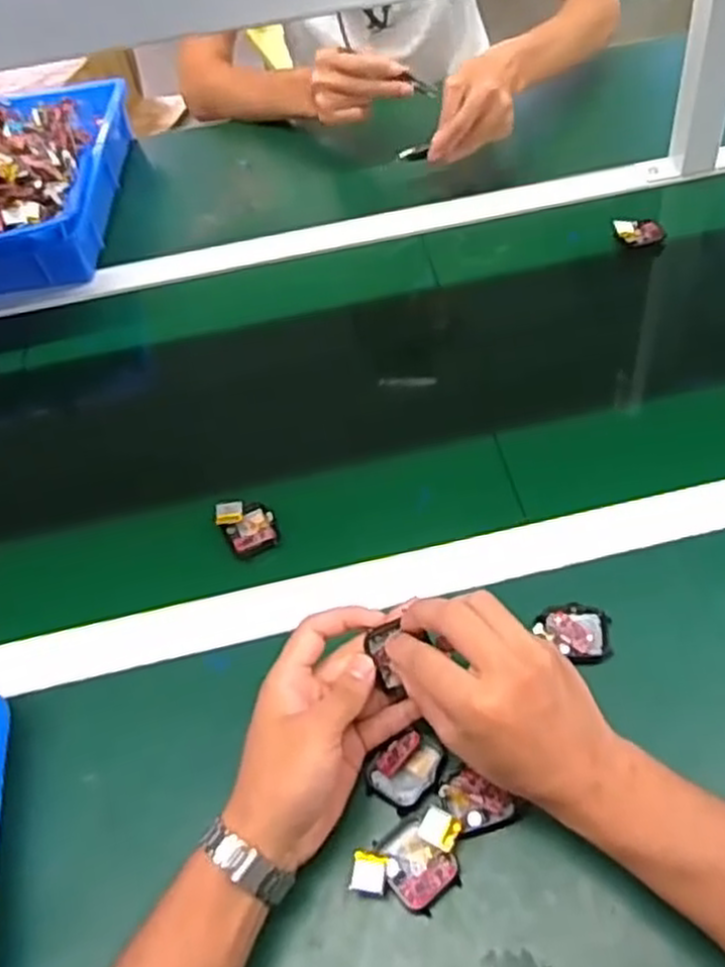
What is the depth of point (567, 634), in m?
0.508
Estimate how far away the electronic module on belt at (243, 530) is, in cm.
59.1
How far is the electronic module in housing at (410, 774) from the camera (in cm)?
46.5
